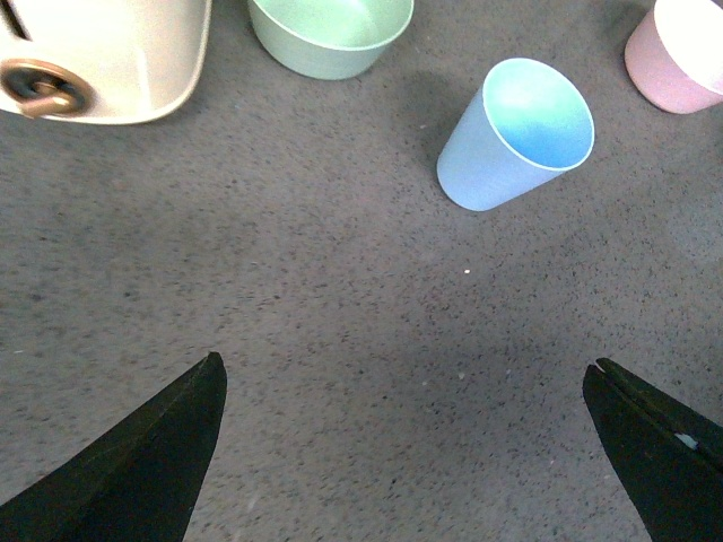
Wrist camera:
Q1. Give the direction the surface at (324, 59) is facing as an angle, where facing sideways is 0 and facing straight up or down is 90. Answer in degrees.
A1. 15 deg

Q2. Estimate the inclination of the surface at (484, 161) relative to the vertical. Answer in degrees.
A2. 7 deg

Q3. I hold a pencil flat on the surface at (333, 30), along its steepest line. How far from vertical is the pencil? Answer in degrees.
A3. 82 deg

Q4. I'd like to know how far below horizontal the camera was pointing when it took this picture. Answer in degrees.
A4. 64 deg

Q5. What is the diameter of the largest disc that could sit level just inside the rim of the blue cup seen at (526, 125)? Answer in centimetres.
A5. 7.4 centimeters

